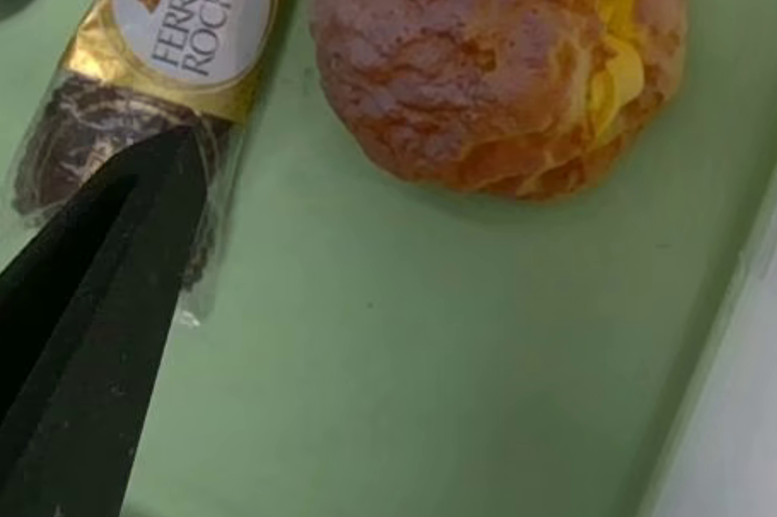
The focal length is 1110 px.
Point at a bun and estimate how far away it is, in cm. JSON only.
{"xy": [482, 12], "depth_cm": 19.2}
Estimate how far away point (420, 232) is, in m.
0.250
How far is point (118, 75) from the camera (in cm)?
22.6
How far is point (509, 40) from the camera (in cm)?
19.4
